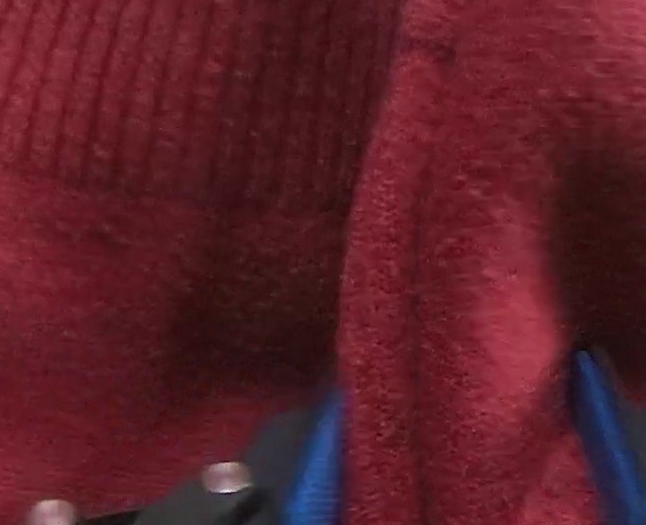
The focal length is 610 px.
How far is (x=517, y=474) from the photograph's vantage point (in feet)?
0.327

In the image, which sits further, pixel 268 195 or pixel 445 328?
pixel 268 195

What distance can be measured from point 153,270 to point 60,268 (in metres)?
0.020

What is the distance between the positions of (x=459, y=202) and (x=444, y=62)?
0.027 meters

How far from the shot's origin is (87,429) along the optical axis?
0.119m

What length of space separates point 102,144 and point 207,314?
0.040 metres

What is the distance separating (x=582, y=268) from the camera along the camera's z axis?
0.331 feet

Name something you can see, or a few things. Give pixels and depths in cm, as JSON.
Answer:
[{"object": "red sweater", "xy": [71, 145], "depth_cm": 11.5}]

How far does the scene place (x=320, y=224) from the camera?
12.8 cm

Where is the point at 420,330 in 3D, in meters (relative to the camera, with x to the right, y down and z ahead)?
(0.016, 0.012, 0.102)

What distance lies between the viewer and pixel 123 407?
121mm

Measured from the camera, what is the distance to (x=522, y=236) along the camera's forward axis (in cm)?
9.7

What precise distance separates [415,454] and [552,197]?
0.050 meters

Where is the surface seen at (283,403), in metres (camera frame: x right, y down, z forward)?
(-0.009, 0.031, 0.131)

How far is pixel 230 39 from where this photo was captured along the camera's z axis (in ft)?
0.394

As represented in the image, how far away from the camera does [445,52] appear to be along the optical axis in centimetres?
10.5

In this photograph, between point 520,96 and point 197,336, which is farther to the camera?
point 197,336
